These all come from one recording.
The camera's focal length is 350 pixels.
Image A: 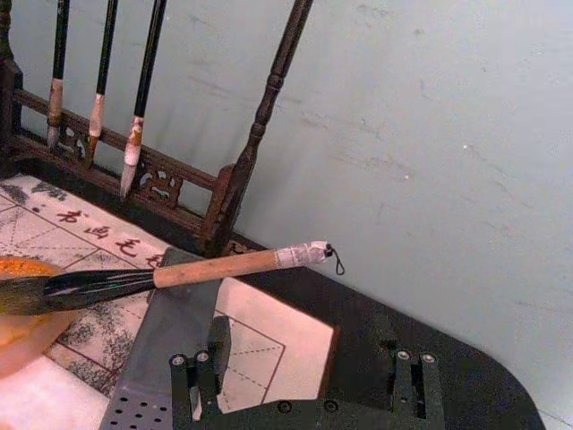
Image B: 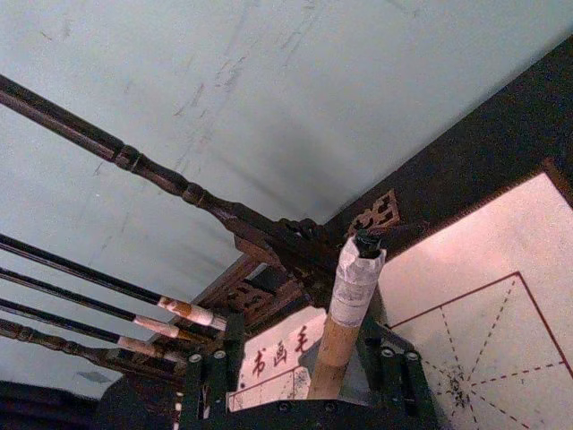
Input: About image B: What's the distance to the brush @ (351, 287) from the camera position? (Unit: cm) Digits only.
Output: 11.9
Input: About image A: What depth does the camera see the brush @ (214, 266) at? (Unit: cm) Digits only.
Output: 22.6
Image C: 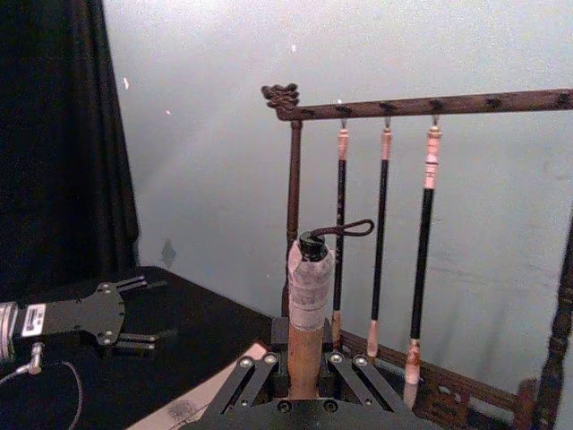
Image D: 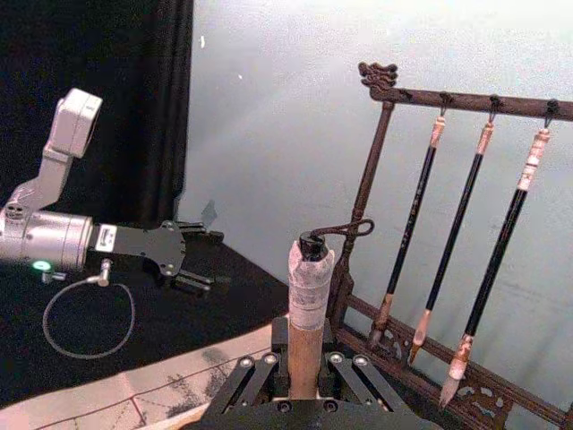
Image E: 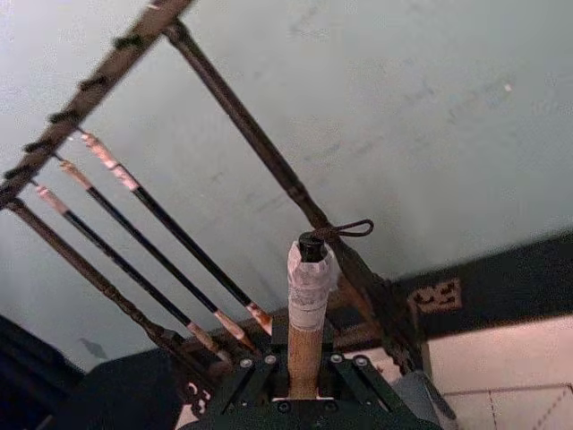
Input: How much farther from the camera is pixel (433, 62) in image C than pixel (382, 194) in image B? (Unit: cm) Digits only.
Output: 6.3
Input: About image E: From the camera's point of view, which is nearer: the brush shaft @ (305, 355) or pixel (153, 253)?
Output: brush shaft @ (305, 355)
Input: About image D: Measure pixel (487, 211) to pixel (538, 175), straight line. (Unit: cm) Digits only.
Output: 6.5
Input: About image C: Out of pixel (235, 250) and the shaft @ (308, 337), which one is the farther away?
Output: pixel (235, 250)
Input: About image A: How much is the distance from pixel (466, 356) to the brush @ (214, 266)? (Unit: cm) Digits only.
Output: 33.7
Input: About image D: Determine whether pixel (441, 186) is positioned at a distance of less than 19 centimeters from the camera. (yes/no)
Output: no
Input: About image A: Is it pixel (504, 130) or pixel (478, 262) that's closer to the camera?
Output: pixel (504, 130)
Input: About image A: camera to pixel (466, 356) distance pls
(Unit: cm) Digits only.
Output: 40.4
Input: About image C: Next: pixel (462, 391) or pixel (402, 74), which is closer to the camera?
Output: pixel (462, 391)
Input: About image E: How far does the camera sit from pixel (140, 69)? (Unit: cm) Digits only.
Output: 34.7
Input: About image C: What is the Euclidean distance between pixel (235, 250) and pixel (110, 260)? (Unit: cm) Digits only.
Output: 43.2
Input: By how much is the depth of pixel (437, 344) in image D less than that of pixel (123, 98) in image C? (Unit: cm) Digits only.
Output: 53.9
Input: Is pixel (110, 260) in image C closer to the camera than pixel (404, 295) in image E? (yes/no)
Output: no
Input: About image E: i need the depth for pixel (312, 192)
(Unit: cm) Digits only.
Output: 38.0
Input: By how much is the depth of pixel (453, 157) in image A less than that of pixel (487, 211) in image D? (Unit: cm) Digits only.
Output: 5.8
